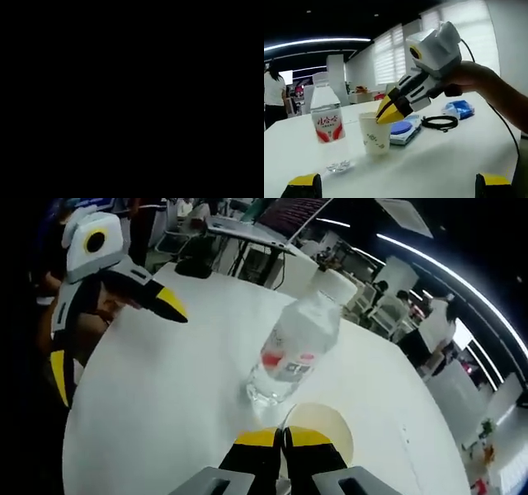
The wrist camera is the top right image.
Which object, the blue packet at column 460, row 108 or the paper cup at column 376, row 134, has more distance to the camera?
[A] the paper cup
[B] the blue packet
B

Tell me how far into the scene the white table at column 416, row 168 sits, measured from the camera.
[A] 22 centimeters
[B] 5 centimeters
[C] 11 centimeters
A

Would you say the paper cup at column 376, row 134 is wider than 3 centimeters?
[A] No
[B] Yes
B

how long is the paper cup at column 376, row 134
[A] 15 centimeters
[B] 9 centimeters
B

